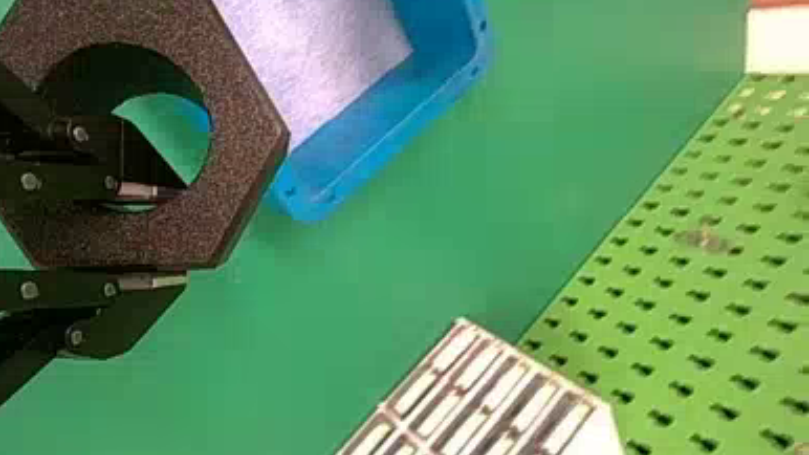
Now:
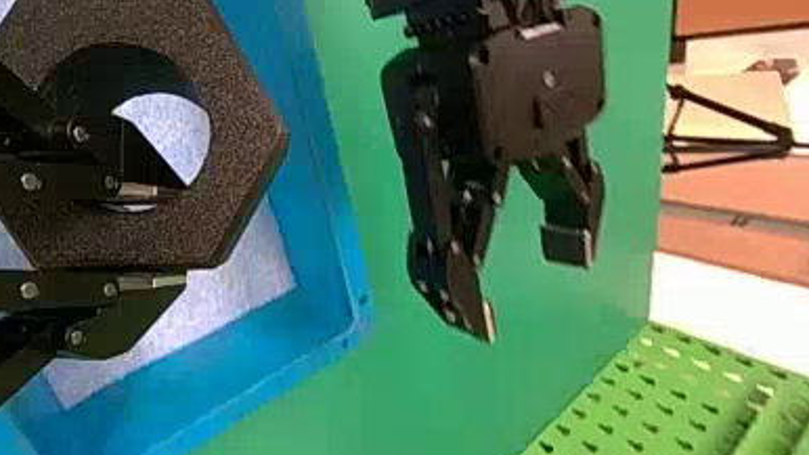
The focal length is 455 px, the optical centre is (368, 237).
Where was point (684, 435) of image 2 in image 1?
[795, 160]
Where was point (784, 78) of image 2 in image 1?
out of view
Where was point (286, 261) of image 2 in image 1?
[401, 26]
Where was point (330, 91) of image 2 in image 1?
out of view
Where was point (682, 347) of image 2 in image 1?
[783, 87]
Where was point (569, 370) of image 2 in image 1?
[665, 129]
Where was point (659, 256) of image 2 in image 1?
[755, 12]
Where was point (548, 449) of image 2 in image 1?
[652, 206]
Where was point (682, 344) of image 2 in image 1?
[783, 85]
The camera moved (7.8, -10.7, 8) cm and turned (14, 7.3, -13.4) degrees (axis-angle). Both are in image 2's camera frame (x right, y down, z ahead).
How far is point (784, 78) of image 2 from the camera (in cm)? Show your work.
Same point in image 1: out of view, so can't triangulate
Depth: about 203.2 cm
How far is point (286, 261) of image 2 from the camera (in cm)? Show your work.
Same point in image 1: (401, 26)
Lens distortion: small
Corrected for the turn = (401, 26) rotated by (-14, -7.3, 13.4) degrees = (375, 155)
Shift in y = 155 - 261 = -106 px
Pixels from centre = 155 - 237 = -82 px
Depth = (focal length * move down - pixels from centre * move ahead) / shift = (455 * (-10.7) - (-82) * 8) / (-106) = (-4868.5 - (-656)) / (-106) = -4212.5 / (-106) = 39.7 cm
